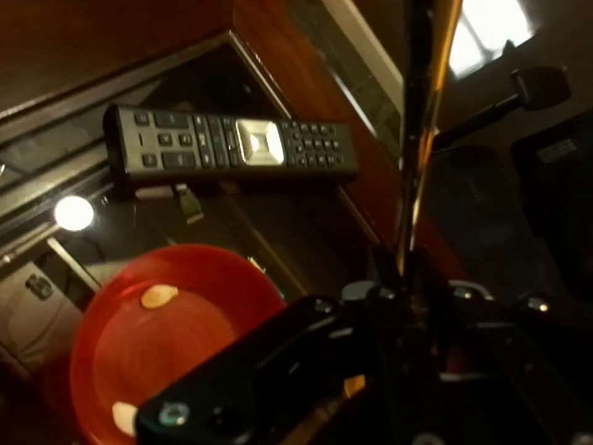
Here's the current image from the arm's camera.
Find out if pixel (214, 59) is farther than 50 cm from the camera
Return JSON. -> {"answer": false}
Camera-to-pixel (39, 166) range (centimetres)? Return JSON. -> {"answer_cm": 27.5}
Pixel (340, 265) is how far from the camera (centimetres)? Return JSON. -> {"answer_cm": 40.5}
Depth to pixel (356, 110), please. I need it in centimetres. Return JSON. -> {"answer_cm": 42.3}
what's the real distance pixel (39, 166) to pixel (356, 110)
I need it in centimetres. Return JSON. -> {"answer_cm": 26.4}
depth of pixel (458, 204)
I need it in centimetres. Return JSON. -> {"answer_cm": 100.4}
